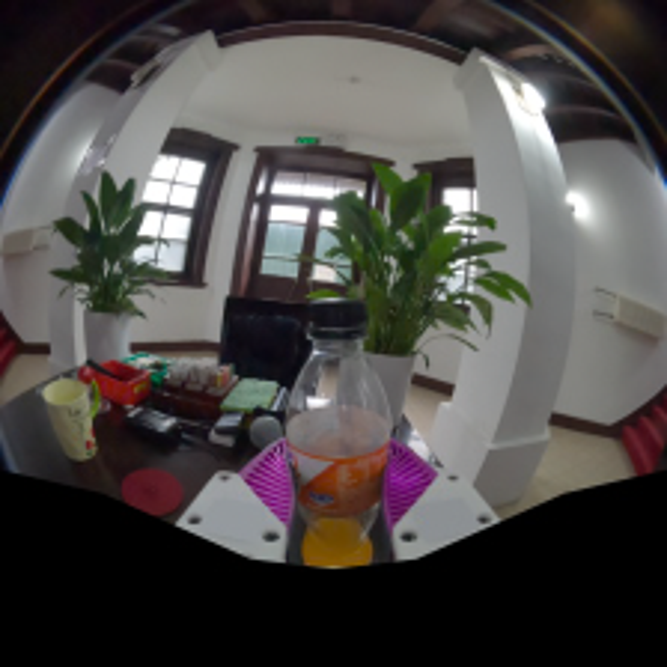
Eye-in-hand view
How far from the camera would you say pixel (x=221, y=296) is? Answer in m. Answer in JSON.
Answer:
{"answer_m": 5.06}
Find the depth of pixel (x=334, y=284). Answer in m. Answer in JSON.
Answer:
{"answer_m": 5.49}
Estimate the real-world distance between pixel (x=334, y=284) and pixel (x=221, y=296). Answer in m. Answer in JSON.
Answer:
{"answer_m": 2.42}
